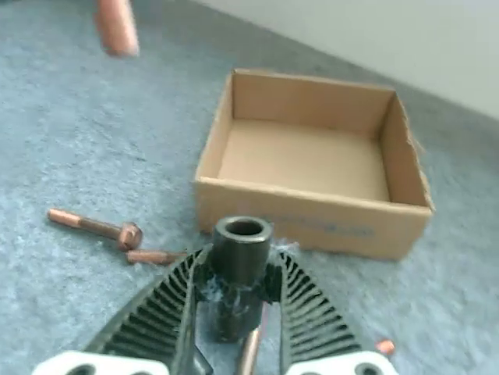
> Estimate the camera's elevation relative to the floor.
The camera is 221 millimeters above the floor.
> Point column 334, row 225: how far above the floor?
Point column 334, row 225 is 33 millimeters above the floor.
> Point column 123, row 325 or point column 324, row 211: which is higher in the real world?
Of point column 123, row 325 and point column 324, row 211, point column 123, row 325 is higher.
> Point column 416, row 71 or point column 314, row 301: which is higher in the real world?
The one that's higher is point column 314, row 301.
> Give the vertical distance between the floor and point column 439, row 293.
Relative to the floor, the height of point column 439, row 293 is 0 millimeters.
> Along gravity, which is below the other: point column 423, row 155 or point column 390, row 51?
Of point column 423, row 155 and point column 390, row 51, point column 423, row 155 is lower.
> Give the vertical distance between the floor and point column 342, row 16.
Relative to the floor, the height of point column 342, row 16 is 51 millimeters.
